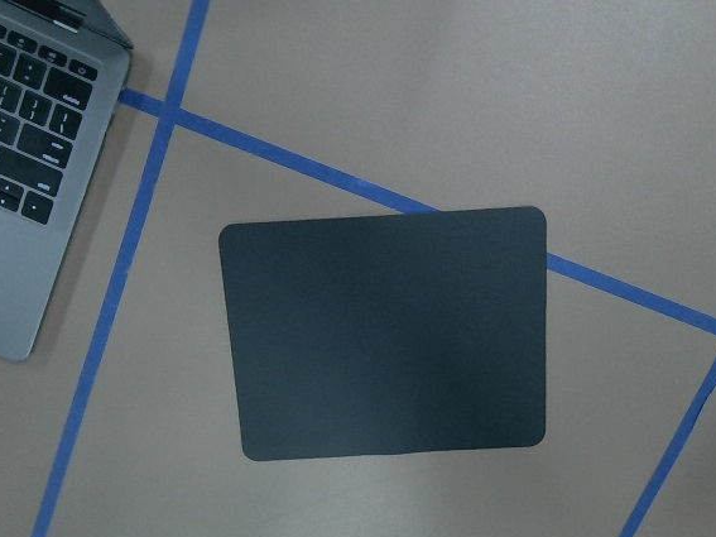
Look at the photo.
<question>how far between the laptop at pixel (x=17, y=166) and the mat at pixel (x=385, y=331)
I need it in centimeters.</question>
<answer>25.1 cm.</answer>
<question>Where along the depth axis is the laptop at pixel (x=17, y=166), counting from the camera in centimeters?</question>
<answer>35.6 cm.</answer>
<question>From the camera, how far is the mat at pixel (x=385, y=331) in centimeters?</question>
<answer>38.7 cm.</answer>
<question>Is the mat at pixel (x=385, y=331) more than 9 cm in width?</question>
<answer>Yes.</answer>
